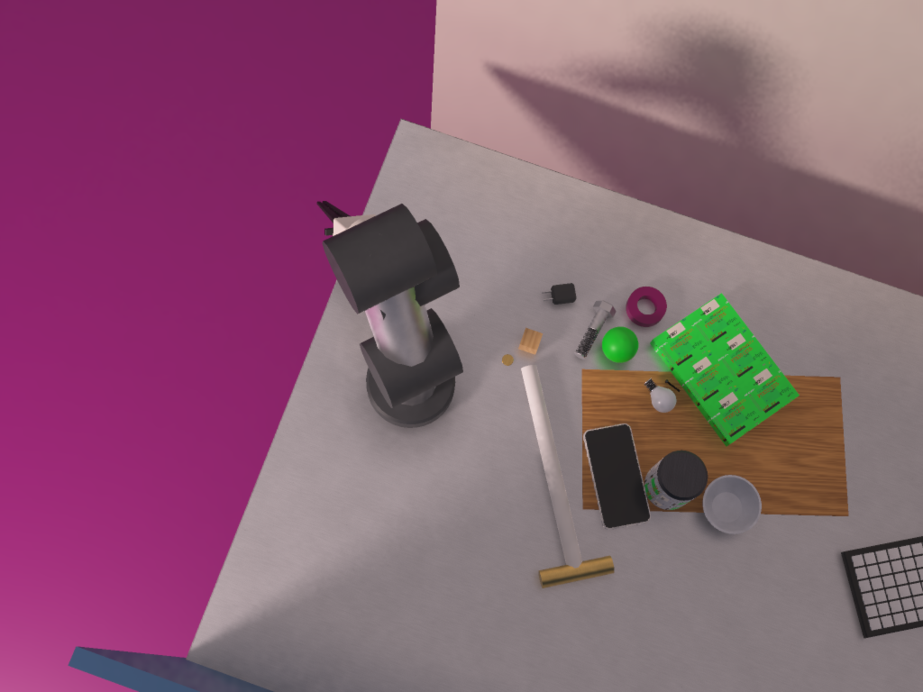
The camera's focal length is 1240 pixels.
How far is the hammer located at (559,496) located from the ball located at (620,344)? In feet, please. Number only. -> 0.8
Less than 10 feet from the camera: is that where the ball located at (620,344) is? Yes or no? -> Yes.
The spot at pixel (159,259) further away than the plug located at (562,294)? Yes or no? -> Yes.
